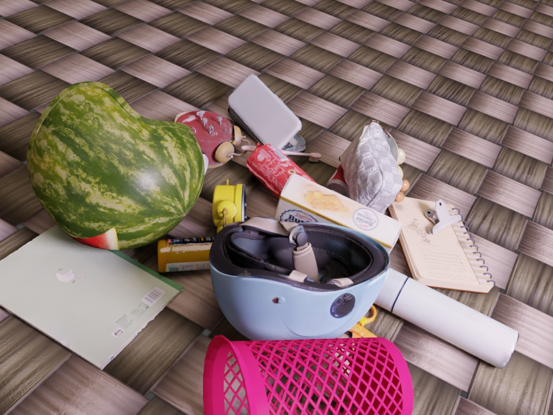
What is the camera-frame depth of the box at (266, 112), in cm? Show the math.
Edge pixels: (236, 87), (301, 151)
True size across the view ≈ 19.9 cm
Apparent size = √((301 − 236)² + (151 − 87)²) = 91 px
Focal length ≈ 560 px
Depth = focal length × true size / apparent size = 560 × 19.9 / 91 = 122.5 cm
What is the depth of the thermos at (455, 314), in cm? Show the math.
Edge pixels: (382, 285), (514, 351)
True size across the view ≈ 23.7 cm
Apparent size = √((514 − 382)² + (351 − 285)²) = 148 px
Depth = focal length × true size / apparent size = 560 × 23.7 / 148 = 89.7 cm
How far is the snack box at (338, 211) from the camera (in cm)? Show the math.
Edge pixels: (280, 194), (401, 229)
True size across the view ≈ 21.6 cm
Apparent size = √((401 − 280)² + (229 − 194)²) = 126 px
Depth = focal length × true size / apparent size = 560 × 21.6 / 126 = 96.0 cm
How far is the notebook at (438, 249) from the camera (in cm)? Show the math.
Edge pixels: (389, 208), (494, 285)
True size across the view ≈ 24.5 cm
Apparent size = √((494 − 389)² + (285 − 208)²) = 130 px
Depth = focal length × true size / apparent size = 560 × 24.5 / 130 = 105.5 cm
